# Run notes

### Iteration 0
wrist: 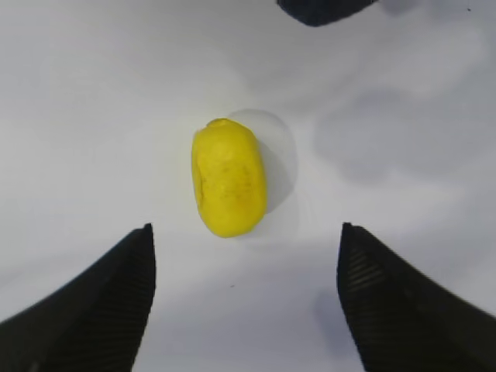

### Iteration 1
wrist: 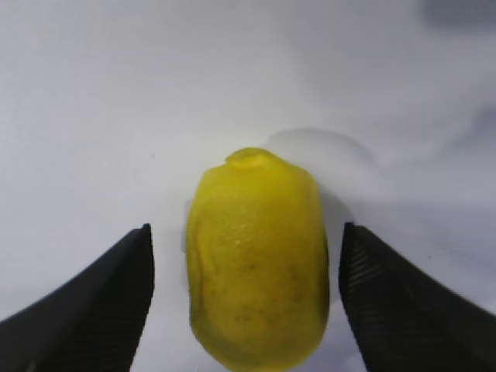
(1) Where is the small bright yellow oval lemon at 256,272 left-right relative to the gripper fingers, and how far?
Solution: 0.2 centimeters right.
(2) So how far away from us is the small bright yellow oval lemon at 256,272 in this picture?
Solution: Roughly 9.6 centimeters.
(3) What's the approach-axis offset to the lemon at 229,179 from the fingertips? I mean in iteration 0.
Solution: Roughly 8.1 centimeters.
